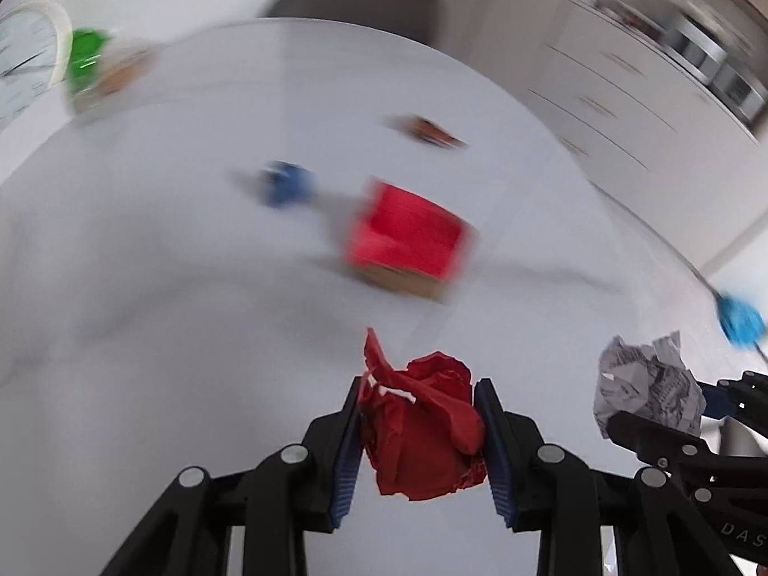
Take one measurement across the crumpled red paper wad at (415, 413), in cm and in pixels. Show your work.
True span ≈ 3.3 cm
Edges: (362, 418), (474, 408)
Span in pixels = sqrt((474 - 362)^2 + (418 - 408)^2) = 112 px
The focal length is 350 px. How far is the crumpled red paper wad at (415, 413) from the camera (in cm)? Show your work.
Depth = focal length * true span / span in pixels = 350 * 3.3 / 112 = 10.3 cm
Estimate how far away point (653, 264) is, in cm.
166.5
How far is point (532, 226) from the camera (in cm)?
35.7
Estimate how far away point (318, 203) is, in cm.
30.4
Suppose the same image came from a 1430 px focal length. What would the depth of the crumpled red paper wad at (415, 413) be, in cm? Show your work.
Depth = focal length * true span / span in pixels = 1430 * 3.3 / 112 = 42.1 cm
